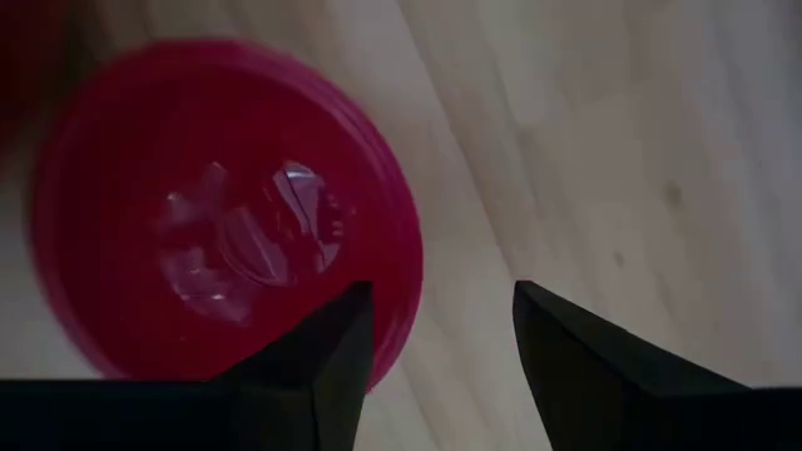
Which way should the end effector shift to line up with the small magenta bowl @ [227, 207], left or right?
left

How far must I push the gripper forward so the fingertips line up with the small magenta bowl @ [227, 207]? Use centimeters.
5.0

